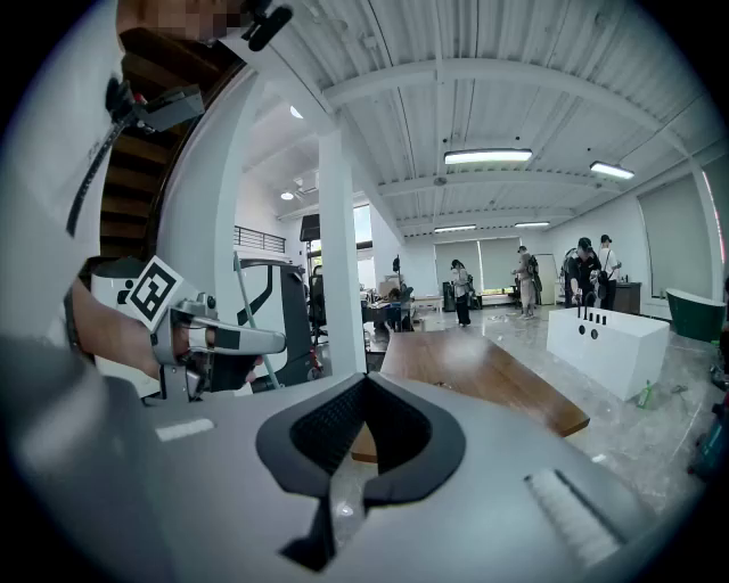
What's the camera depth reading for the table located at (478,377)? approx. 1.7 feet
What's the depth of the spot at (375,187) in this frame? approx. 8.6 feet
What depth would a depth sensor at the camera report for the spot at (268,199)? approx. 22.2 feet
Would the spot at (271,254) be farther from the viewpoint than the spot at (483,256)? yes
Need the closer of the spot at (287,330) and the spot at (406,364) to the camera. the spot at (406,364)
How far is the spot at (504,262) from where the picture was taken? approx. 13.8 feet
